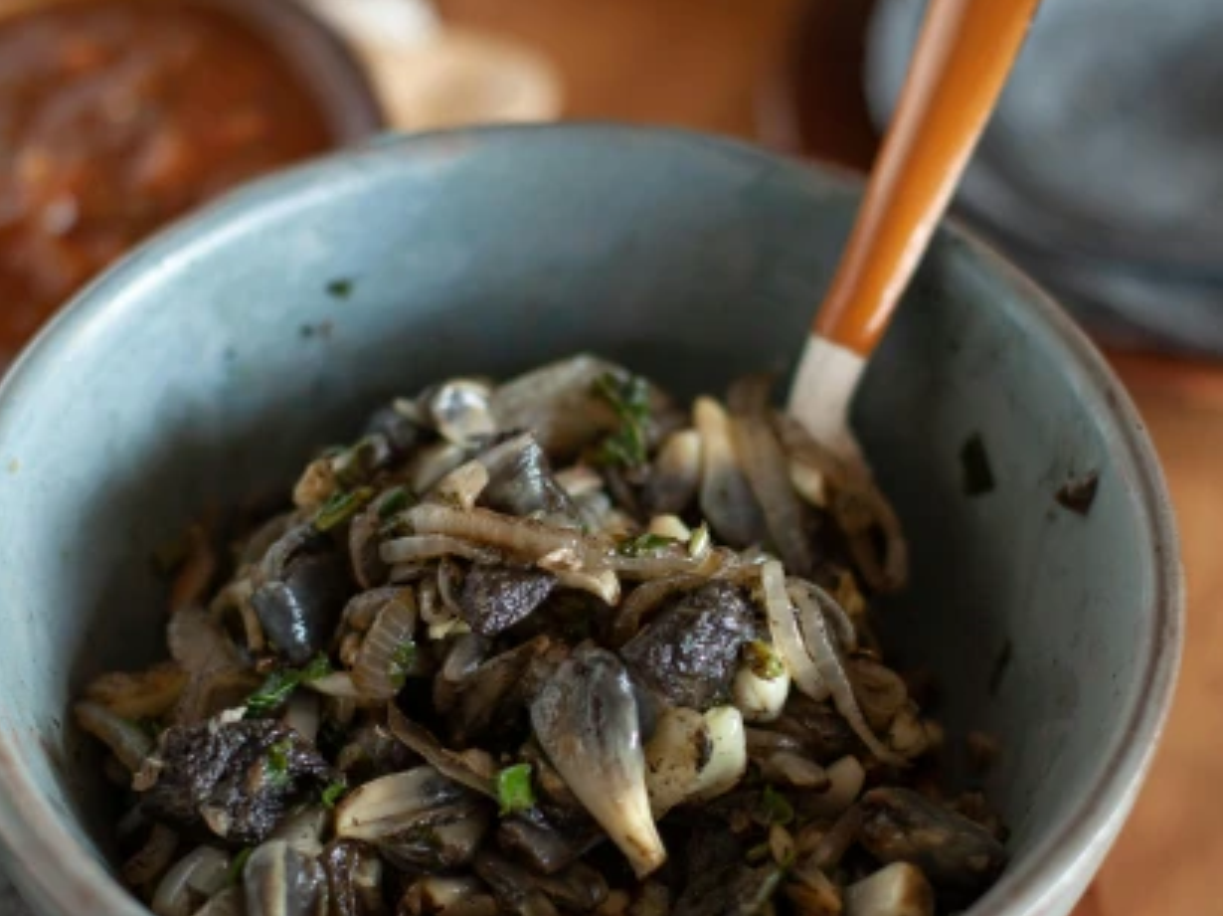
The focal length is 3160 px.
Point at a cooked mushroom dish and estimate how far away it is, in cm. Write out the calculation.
Pixel: (550, 723)
Edge pixels: (85, 732), (979, 750)
Span in pixels = sqrt((979 - 85)**2 + (750 - 732)**2) = 894 px
Physical span ~ 11.7 cm
Depth = focal length * physical span / span in pixels = 3160 * 11.7 / 894 = 41.4 cm
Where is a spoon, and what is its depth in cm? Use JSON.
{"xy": [950, 73], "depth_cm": 43.7}
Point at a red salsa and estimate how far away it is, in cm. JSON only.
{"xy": [52, 159], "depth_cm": 54.6}
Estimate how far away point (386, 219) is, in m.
0.455
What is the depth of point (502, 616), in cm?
41.0
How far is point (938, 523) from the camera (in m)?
0.460
